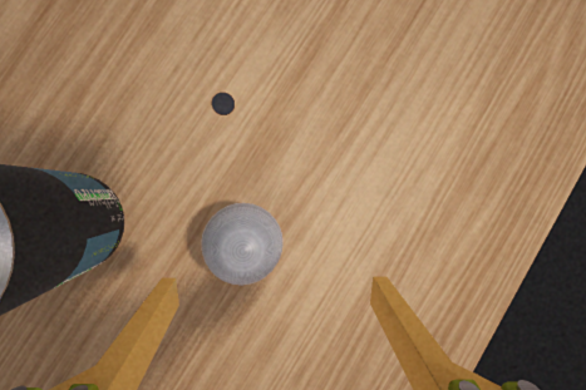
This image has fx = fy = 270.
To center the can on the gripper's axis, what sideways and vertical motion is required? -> 10.2 cm left; 3.0 cm up
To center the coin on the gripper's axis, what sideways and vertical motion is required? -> 4.0 cm left; 8.3 cm up
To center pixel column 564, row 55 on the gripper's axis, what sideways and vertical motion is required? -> 27.5 cm right; 12.8 cm up
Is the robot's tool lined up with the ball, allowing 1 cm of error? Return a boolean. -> false
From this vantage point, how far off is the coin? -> 21.8 cm
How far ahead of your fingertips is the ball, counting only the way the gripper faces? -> 4.6 cm
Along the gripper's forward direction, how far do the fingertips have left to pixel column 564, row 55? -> 17.9 cm
